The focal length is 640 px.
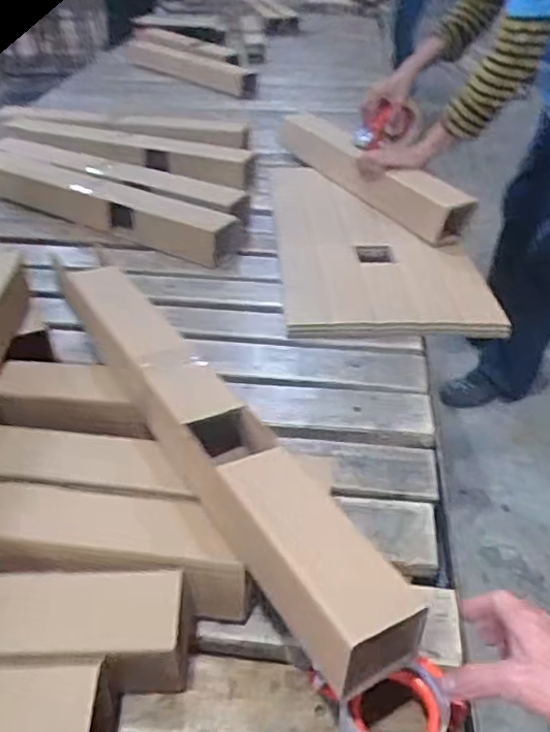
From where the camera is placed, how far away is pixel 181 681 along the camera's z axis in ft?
1.805

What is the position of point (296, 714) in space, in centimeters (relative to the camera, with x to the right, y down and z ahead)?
(1.8, 29.5, 53.7)

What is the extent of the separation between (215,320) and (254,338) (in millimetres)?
83

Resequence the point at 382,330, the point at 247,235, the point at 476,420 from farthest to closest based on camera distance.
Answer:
the point at 476,420, the point at 247,235, the point at 382,330

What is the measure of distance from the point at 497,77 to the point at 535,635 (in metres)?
1.046

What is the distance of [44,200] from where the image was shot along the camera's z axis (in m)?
1.317

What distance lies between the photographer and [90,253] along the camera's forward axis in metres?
1.200

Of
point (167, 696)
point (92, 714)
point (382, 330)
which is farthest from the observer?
point (382, 330)

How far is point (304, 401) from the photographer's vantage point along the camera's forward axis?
874 mm

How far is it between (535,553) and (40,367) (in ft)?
3.517

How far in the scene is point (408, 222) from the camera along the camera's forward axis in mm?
1290

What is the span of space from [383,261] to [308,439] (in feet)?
1.610

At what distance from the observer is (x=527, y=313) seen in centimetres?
167.7

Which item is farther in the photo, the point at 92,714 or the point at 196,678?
the point at 196,678

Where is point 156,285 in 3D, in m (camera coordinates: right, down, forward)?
(-0.200, -0.136, 1.087)

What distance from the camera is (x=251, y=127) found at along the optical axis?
5.803ft

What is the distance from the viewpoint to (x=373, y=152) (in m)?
1.335

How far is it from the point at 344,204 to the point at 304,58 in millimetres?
1306

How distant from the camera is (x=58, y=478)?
65.2cm

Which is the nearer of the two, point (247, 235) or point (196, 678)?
point (196, 678)

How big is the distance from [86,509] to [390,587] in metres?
0.305

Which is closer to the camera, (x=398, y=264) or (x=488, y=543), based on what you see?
(x=398, y=264)

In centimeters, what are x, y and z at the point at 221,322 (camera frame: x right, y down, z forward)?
(-8.5, -6.9, 102.7)
